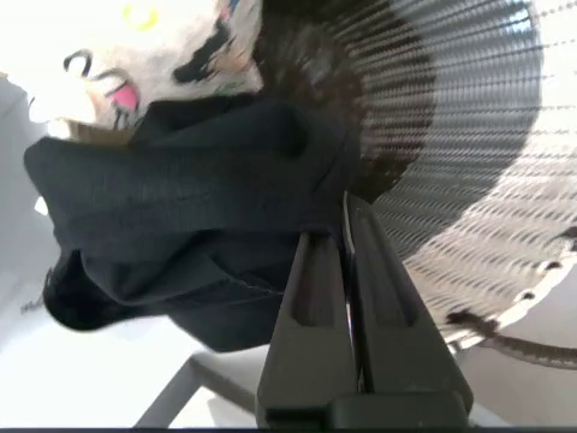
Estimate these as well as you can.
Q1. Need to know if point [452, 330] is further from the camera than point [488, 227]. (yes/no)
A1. no

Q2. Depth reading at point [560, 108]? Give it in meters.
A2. approx. 0.446 m

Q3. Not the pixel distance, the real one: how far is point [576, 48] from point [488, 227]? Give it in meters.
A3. approx. 0.241 m

